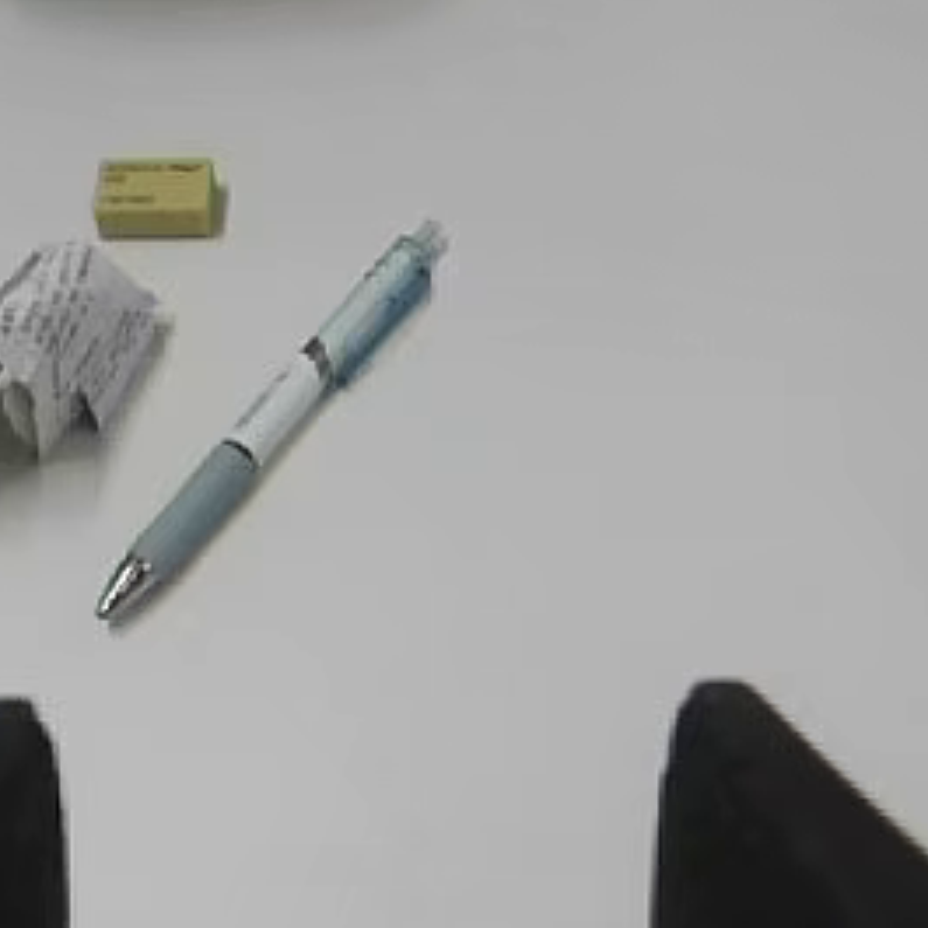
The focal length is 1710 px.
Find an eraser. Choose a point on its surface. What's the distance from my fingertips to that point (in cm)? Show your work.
Where the fingertips would meet: at (364, 824), depth ≈ 12.1 cm
Eraser: at (145, 197), depth ≈ 46.7 cm
Ahead = object depth − fingertip depth = 46.7 − 12.1 = 34.6 cm
Right of the fingertips ≈ -6.3 cm
Down from the fingertips ≈ -9.8 cm
Total distance = √(ahead² + right² + down²) = √(34.6² + (-6.3)² + (-9.8)²) = 36.5 cm
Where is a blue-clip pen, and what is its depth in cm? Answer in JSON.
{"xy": [393, 285], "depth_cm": 44.6}
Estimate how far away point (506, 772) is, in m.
0.37
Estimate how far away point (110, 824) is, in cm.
36.5
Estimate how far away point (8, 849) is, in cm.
10.3
